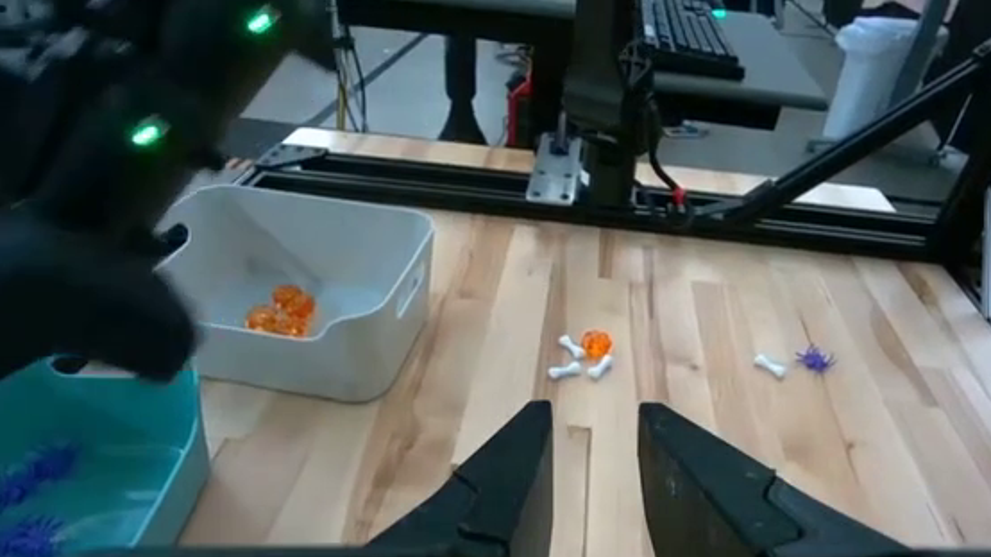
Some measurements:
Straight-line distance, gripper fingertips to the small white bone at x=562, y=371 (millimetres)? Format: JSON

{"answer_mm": 323}

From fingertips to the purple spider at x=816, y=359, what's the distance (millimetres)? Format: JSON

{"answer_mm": 413}

